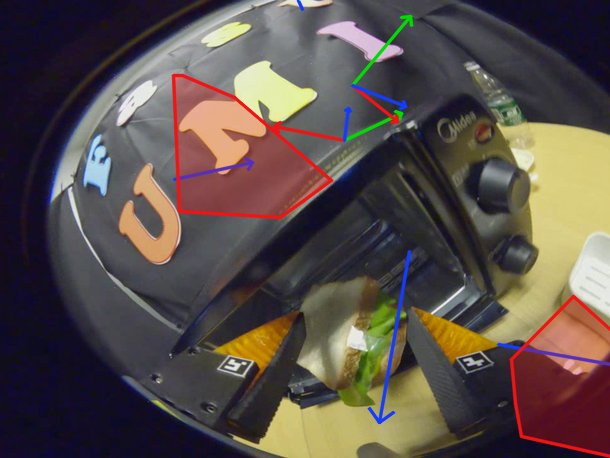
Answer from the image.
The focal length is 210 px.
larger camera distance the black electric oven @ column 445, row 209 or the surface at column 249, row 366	the black electric oven @ column 445, row 209
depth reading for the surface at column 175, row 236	54.9 cm
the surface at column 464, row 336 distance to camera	7.0 cm
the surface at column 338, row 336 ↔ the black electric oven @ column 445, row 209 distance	11.2 cm
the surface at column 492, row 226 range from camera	8.7 cm
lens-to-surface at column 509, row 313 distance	9.3 cm
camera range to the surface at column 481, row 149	6.8 cm
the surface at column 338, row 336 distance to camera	11.6 cm
